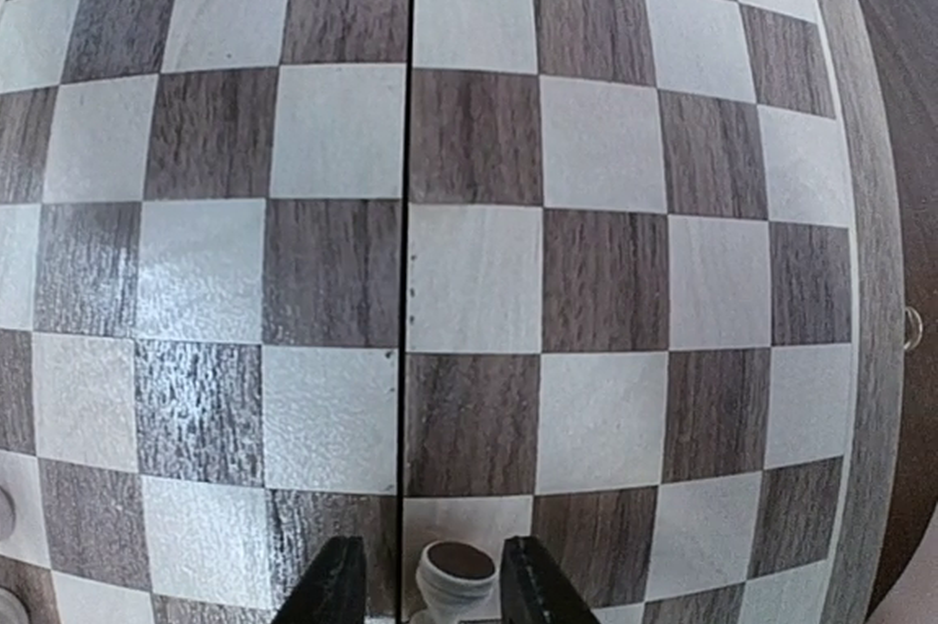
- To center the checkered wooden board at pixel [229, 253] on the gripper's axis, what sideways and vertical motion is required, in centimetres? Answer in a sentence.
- Shift 4.2 centimeters left and 4.5 centimeters up.
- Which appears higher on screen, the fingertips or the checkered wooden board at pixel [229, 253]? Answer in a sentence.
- The checkered wooden board at pixel [229, 253] is higher in the image.
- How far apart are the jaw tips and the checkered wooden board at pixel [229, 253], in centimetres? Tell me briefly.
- About 7.4 centimeters.
